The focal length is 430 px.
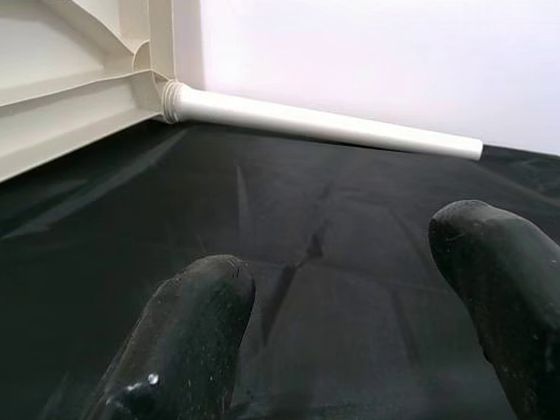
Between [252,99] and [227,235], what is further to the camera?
[252,99]

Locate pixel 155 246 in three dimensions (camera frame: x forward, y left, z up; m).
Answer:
(0.276, 0.078, -0.023)

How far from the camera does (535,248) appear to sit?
6.7cm

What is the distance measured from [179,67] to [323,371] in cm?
47.7

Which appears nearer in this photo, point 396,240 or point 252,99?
point 396,240

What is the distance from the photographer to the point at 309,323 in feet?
0.741

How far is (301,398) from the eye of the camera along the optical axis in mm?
189

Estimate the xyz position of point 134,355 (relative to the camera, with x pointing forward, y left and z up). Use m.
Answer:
(0.064, 0.021, -0.021)

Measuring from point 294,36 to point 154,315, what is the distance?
0.502 metres

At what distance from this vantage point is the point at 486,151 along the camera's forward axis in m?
0.526

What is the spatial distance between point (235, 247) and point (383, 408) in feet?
0.466

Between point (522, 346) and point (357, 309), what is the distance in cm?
18.0

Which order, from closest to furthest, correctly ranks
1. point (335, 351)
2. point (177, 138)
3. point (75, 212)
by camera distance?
point (335, 351)
point (75, 212)
point (177, 138)

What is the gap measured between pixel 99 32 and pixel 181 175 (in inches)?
5.85

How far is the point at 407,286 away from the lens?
267 mm

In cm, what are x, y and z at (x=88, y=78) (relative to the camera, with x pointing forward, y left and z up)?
(39.6, 17.1, 11.8)

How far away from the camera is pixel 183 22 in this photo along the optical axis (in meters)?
0.549

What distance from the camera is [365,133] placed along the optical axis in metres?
0.525

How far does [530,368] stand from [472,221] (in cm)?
3.0

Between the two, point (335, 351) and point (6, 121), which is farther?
point (6, 121)

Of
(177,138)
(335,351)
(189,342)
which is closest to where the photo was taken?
(189,342)

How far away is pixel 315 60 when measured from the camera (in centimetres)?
52.0

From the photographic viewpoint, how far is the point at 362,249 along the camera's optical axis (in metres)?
0.307
